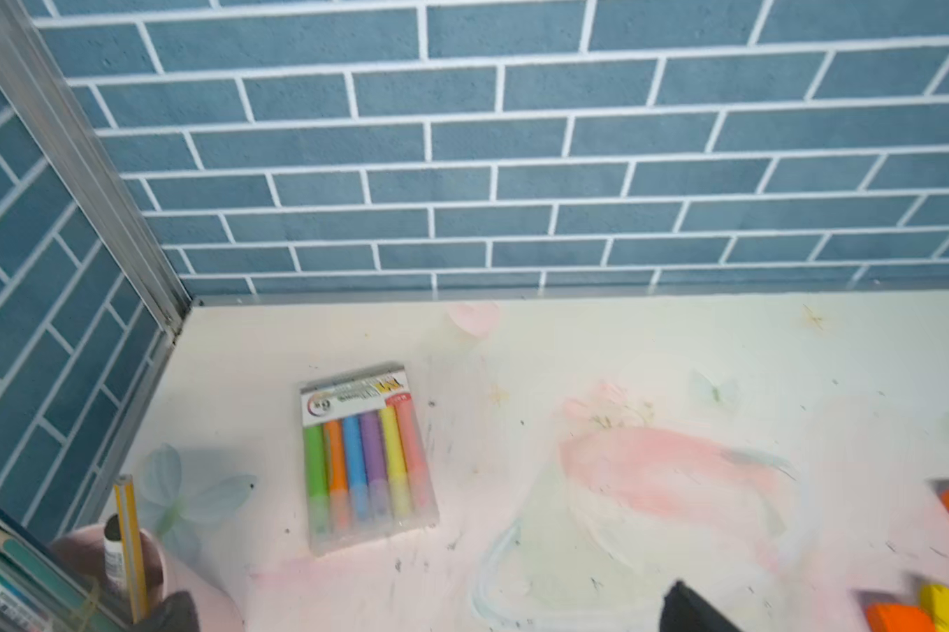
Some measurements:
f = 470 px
sensor-to-chalk pack distance: 38.9 cm
object length the chalk pack: 14.0 cm
grip width for the chalk pack: 9.8 cm
